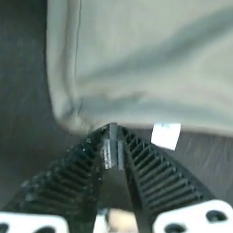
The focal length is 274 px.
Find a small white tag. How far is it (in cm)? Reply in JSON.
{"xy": [165, 135], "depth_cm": 20.1}
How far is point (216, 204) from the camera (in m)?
0.080
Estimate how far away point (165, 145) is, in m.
0.203
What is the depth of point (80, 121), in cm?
20.1
